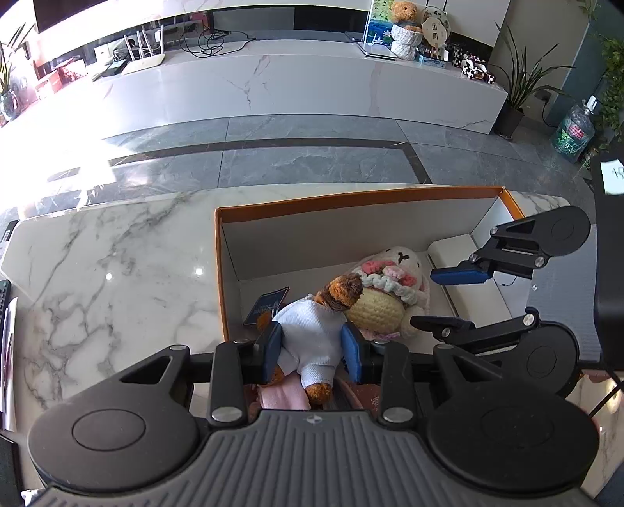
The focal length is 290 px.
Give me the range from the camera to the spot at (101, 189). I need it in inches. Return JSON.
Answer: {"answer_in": 36.0}
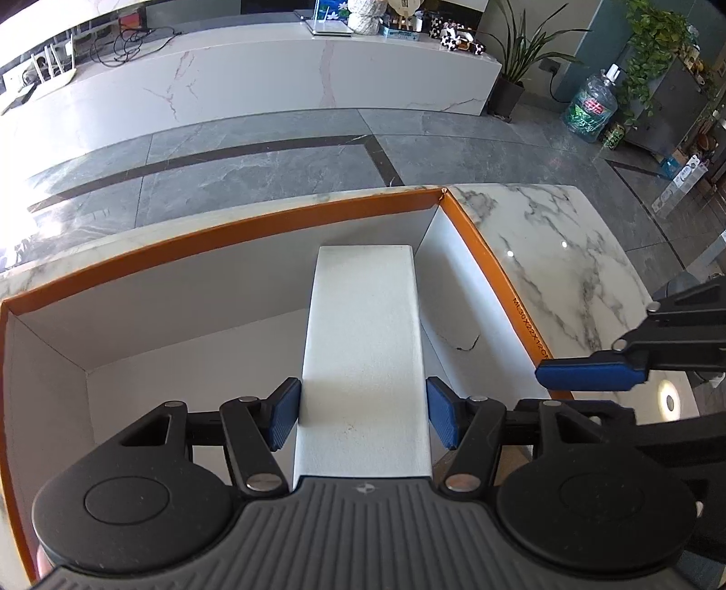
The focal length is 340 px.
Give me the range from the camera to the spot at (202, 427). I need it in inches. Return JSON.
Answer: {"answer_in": 3.3}
